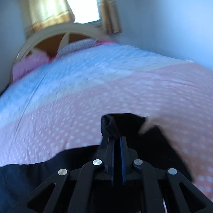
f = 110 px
**Please tell me the depth of point (134, 170) as seen from the camera. Tell me briefly.**
That's 0.069 m.

**Between point (144, 32) and point (134, 170), what's the distance? Tell me briefly.**
That's roughly 2.285 m.

**Point (171, 36) is how far from the camera? Tell me briefly.**
I'd say 1.106 m.

**Work out how far point (19, 111) is from the camera's viewpoint. Tell me briefly.**
0.416 m, roughly.

